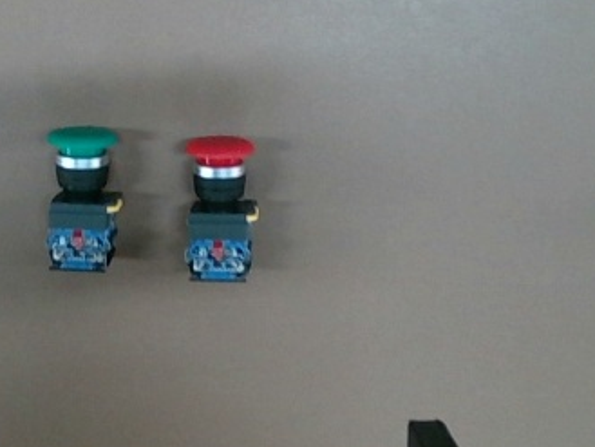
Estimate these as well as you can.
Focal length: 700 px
Relative to the camera, point (82,60) sits at a depth of 38.5 cm.
Point (223,236) lies at roughly 38.7 cm from the camera.
From where the picture was taken, point (346,44) is about 38.9 cm away.
The camera is separated from point (268,91) by 39.4 cm.
